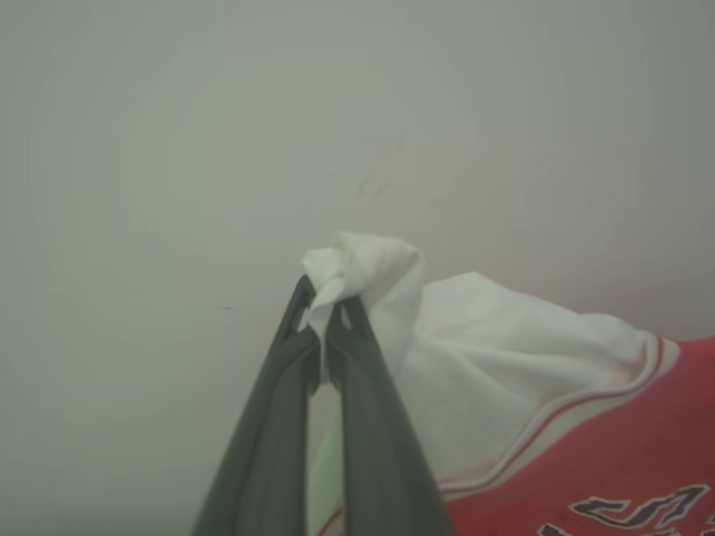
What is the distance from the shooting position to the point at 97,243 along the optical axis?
0.280 meters

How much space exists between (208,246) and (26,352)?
0.214m

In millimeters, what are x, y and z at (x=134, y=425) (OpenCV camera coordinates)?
(-216, 152, 343)

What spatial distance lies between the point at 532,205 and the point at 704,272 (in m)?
0.166

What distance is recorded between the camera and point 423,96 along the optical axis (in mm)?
250

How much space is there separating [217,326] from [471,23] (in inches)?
11.75

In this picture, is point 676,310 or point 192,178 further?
point 676,310

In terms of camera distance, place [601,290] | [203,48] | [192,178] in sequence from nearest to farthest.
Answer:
[203,48] < [192,178] < [601,290]

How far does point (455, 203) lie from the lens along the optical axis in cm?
27.7

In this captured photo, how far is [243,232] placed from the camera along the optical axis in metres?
0.280

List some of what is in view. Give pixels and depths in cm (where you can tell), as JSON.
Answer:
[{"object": "pale wall", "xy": [89, 148], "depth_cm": 25.2}, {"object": "garment", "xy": [686, 416]}]

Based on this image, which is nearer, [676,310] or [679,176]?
[679,176]

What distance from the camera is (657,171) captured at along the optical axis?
10.76 inches

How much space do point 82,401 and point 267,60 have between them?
35.0cm

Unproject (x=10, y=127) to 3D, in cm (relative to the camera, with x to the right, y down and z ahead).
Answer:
(-25.5, -10.3, 24.4)

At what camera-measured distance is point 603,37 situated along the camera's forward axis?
0.242 m

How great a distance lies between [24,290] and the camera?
29.5cm

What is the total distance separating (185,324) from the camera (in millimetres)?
309
